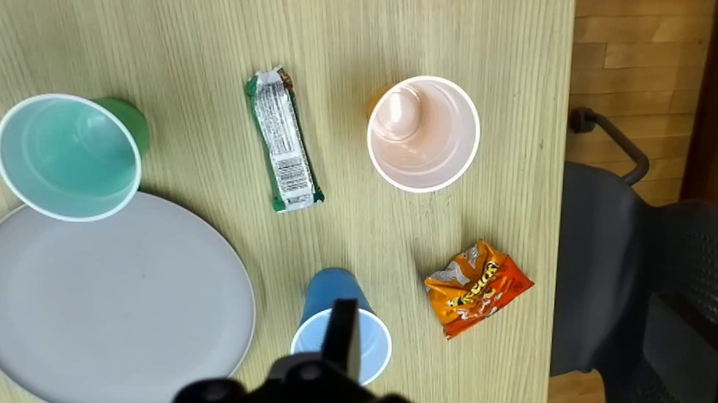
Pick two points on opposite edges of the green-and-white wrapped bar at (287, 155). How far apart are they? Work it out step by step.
Actual size ≈ 13.2 cm
Edges: (267, 70), (300, 209)
Size in the image = √((300 − 267)² + (209 − 70)²) = 143 px
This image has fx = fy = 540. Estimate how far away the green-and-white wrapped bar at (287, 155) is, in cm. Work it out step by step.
Depth = focal length × actual size ÷ size in the image = 540 × 13.2 ÷ 143 = 49.8 cm
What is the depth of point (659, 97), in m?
1.37
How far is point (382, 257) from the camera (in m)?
0.60
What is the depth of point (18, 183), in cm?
38.7
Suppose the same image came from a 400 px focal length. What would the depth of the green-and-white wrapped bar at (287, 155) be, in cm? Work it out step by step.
Depth = focal length × actual size ÷ size in the image = 400 × 13.2 ÷ 143 = 36.9 cm
